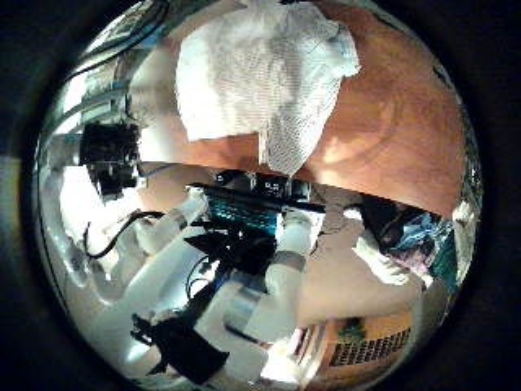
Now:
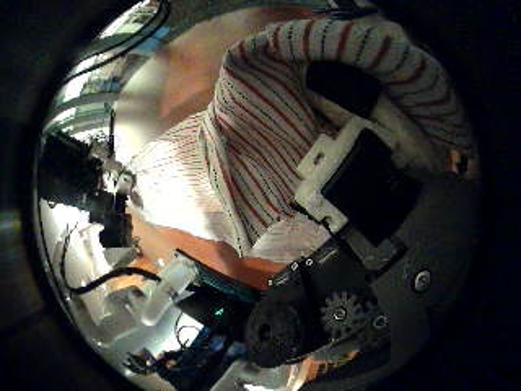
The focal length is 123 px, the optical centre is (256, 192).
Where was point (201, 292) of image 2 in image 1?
[211, 230]
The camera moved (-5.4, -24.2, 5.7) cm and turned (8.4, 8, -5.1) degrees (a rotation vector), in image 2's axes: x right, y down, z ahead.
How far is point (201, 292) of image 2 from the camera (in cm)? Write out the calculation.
Same point in image 1: (211, 230)
Lens distortion: too large to triangulate
Depth by eye ≈ 46.9 cm
